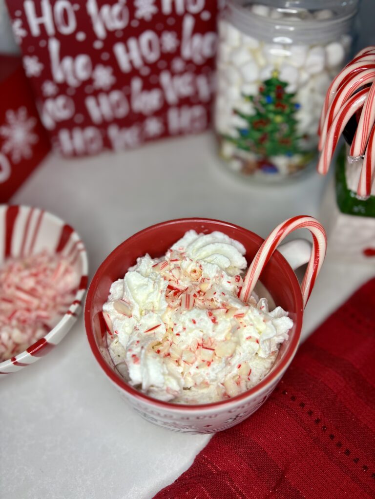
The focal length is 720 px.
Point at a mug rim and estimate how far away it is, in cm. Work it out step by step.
Position in the image: (207, 406)
Edges: (85, 320), (301, 325)
Span in pixels = sqrt((301 - 85)^2 + (325 - 320)^2) = 216 px
Real span: about 11.0 cm
Depth = focal length * real span / span in pixels = 720 * 11.0 / 216 = 36.7 cm
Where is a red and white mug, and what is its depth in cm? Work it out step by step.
Position in the image: (258, 266)
Edges: (116, 388), (318, 224)
Span in pixels = sqrt((318 - 116)^2 + (388 - 224)^2) = 260 px
Real span: about 14.1 cm
Depth = focal length * real span / span in pixels = 720 * 14.1 / 260 = 39.0 cm
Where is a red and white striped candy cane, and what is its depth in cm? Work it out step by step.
Position in the image: (273, 245)
Edges: (239, 296), (323, 229)
Span in pixels = sqrt((323 - 239)^2 + (296 - 229)^2) = 107 px
Real span: about 5.8 cm
Depth = focal length * real span / span in pixels = 720 * 5.8 / 107 = 39.0 cm
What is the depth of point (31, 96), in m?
0.530
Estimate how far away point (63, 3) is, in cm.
46.7
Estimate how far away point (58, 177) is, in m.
0.556
